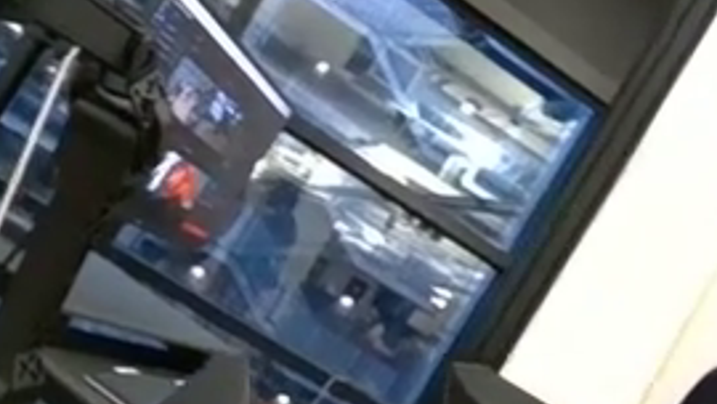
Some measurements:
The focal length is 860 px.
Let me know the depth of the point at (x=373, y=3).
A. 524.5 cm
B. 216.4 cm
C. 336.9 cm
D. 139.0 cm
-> C. 336.9 cm
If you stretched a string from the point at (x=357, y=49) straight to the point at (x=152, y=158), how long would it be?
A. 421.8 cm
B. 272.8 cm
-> B. 272.8 cm
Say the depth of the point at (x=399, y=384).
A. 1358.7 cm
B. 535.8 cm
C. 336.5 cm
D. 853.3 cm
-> C. 336.5 cm
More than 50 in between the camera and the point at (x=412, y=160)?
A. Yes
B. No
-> A. Yes
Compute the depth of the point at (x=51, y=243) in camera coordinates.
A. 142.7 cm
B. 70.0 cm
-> B. 70.0 cm
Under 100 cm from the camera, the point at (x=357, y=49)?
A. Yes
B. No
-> B. No
